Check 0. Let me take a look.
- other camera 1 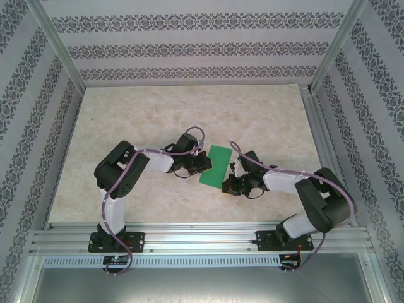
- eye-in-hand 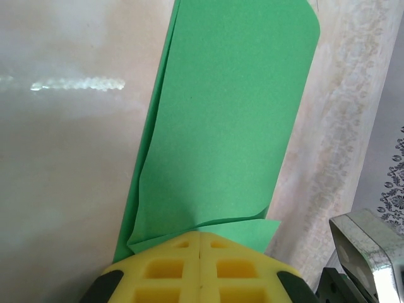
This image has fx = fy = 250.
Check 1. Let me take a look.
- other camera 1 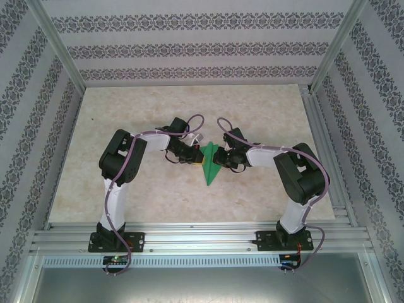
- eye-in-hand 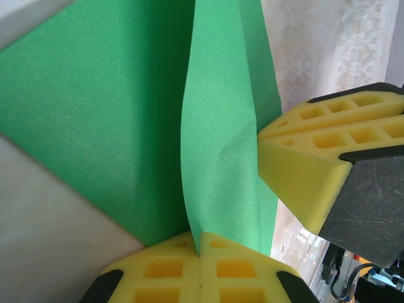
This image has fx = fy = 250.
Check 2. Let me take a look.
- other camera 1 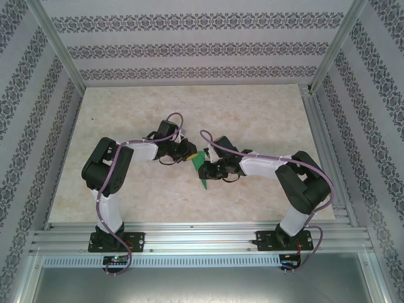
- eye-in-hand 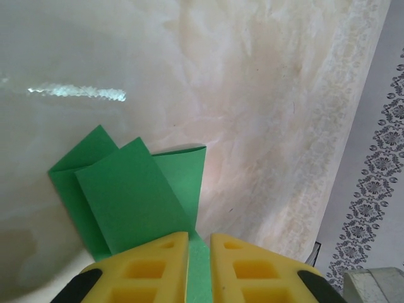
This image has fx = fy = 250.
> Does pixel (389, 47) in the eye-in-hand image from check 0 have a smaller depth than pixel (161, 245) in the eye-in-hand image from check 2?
no
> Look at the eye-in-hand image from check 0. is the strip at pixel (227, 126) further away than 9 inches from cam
no
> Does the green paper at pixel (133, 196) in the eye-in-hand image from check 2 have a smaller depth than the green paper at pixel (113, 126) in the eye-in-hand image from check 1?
no
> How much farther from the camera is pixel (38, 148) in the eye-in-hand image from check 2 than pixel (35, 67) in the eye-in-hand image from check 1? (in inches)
0.8 inches
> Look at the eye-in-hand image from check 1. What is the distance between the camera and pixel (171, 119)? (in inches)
~3.0 inches
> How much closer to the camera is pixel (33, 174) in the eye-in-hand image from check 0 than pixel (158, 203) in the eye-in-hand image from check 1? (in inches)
1.2 inches
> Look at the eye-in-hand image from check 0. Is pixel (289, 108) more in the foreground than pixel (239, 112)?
no
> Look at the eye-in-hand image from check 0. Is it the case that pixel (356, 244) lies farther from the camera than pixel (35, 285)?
yes
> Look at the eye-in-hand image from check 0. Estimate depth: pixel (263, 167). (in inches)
~4.7 inches
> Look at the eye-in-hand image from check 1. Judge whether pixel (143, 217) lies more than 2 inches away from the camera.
yes
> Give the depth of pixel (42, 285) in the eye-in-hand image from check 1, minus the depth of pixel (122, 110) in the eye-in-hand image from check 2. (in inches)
-1.1 inches
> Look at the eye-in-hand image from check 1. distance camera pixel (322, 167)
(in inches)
~2.9 inches
